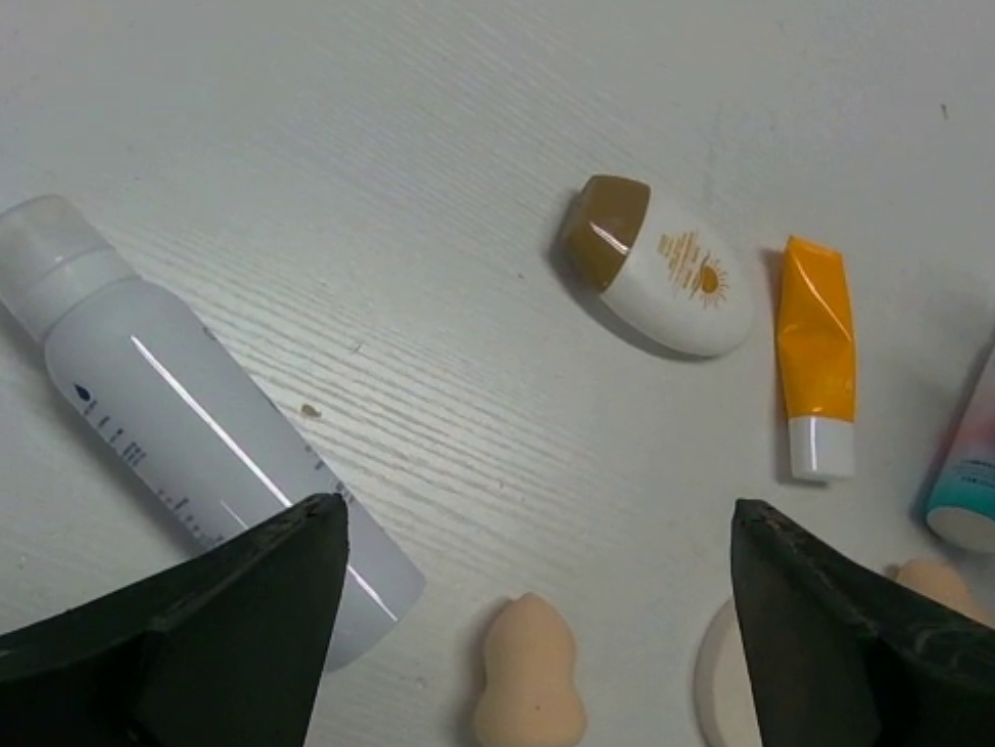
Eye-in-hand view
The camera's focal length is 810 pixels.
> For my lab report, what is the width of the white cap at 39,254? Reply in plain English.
The estimated width of the white cap at 39,254 is 3.2 centimeters.
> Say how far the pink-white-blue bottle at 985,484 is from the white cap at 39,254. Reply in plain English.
The distance of the pink-white-blue bottle at 985,484 from the white cap at 39,254 is about 39.8 centimeters.
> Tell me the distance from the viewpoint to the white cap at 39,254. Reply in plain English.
The distance from the camera to the white cap at 39,254 comes out to 22.5 centimeters.
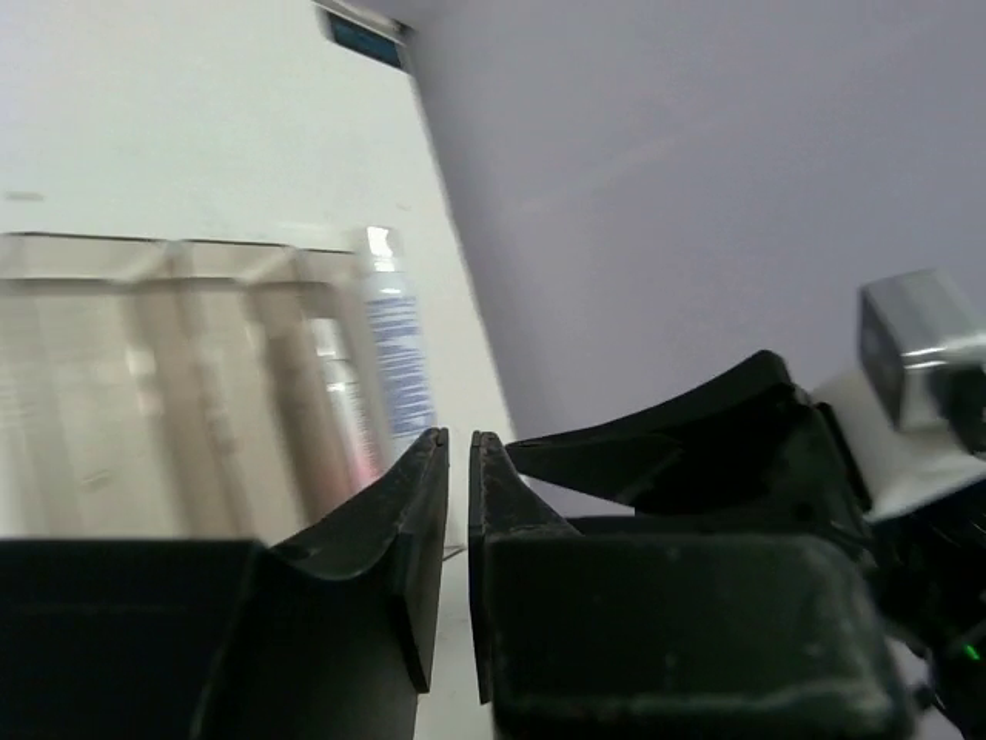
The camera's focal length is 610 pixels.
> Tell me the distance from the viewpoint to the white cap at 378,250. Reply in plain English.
The distance from the camera to the white cap at 378,250 comes out to 40.6 centimeters.
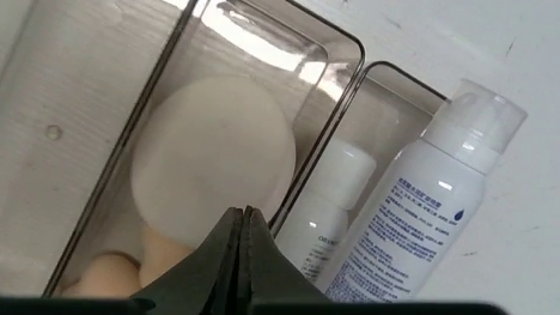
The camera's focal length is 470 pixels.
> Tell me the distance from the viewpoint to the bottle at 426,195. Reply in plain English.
The distance from the camera to the bottle at 426,195 comes out to 19.8 centimeters.
